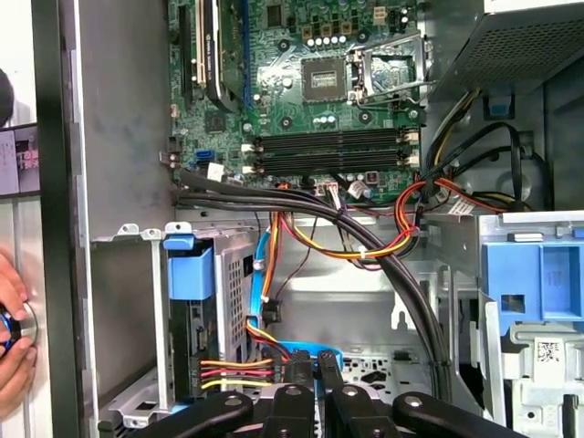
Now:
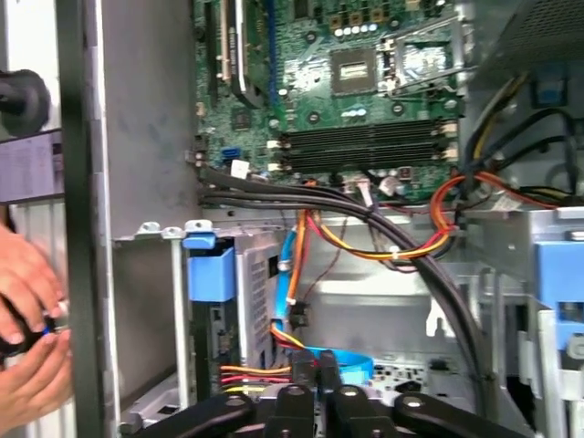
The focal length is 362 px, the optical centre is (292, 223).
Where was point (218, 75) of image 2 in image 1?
[192, 78]
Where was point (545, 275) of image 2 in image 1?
[491, 271]
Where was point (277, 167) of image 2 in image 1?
[251, 170]
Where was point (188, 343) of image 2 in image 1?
[167, 340]
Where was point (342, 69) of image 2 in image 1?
[313, 78]
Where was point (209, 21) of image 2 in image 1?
[183, 24]
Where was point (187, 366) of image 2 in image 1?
[166, 362]
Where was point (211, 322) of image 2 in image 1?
[190, 319]
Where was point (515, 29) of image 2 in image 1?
[468, 52]
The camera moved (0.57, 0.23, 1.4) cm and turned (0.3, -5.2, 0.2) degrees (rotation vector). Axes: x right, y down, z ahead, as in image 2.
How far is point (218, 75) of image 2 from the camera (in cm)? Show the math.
Match in image 1: (192, 78)
Lens distortion: small
Without the rotation = (192, 78) rotated by (-0.3, 5.2, -0.2) degrees = (226, 83)
Parallax in x = 226 - 218 = 8 px, too small to triangulate
Depth ~ 34.9 cm
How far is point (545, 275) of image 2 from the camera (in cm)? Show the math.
Match in image 1: (491, 271)
Lens distortion: small
Without the rotation = (491, 271) rotated by (-0.3, 5.2, -0.2) degrees = (537, 275)
Parallax in x = 537 - 545 = -8 px, too small to triangulate
Depth ~ 15.4 cm
